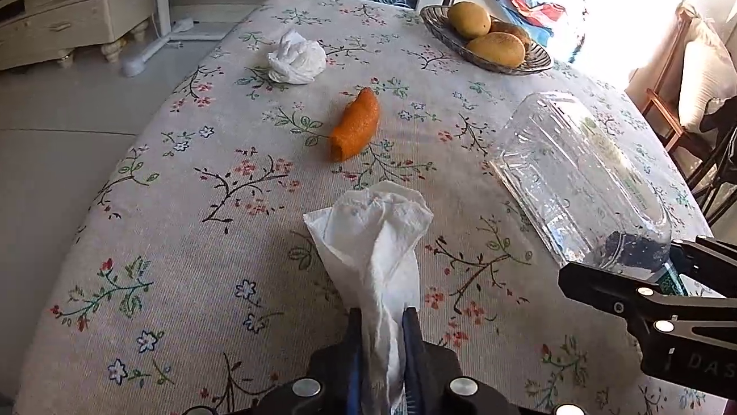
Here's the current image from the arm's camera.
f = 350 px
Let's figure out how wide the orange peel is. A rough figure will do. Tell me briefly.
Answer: Close to 21 mm.
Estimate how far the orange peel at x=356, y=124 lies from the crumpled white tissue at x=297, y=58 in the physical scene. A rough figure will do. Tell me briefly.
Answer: Roughly 81 mm in a straight line.
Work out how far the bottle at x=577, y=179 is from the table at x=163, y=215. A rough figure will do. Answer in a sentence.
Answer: It's about 192 mm.
